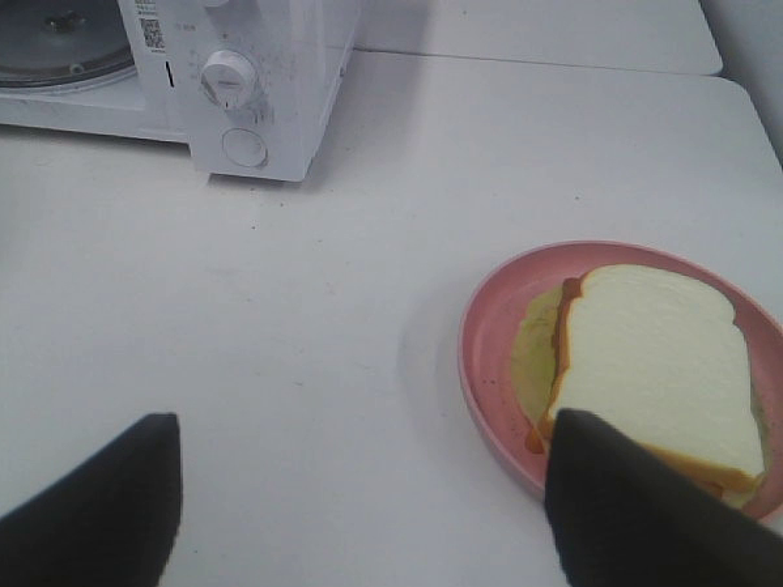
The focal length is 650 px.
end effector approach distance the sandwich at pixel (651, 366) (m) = 0.22
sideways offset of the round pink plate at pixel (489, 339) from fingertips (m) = right 0.09
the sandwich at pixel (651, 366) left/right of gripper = right
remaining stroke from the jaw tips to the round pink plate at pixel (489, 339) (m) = 0.28
